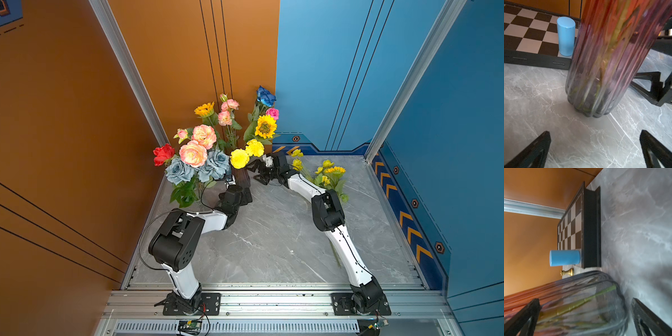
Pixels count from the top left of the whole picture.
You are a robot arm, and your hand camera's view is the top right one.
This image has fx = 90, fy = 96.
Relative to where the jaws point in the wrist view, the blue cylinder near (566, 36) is 3.2 inches up.
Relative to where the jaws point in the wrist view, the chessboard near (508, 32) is 3.5 inches up.
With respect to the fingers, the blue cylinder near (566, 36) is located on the left.
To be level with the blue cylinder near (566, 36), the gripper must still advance 4.4 inches.
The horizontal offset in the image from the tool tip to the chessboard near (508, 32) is 6.9 inches left.
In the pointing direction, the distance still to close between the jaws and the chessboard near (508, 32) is 5.8 inches.
